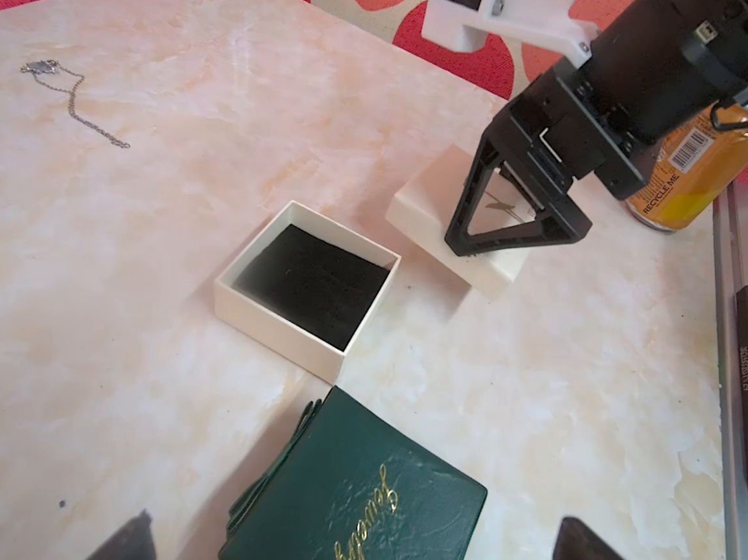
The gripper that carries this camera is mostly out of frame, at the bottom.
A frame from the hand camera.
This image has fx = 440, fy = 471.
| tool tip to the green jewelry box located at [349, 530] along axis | 5 centimeters |
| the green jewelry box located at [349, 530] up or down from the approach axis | down |
